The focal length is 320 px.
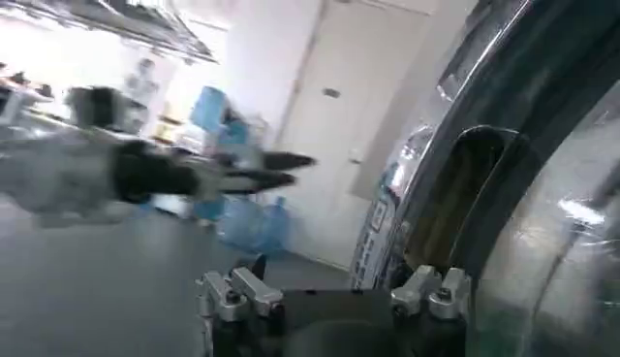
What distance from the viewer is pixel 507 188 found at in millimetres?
237

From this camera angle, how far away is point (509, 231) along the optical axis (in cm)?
23.3
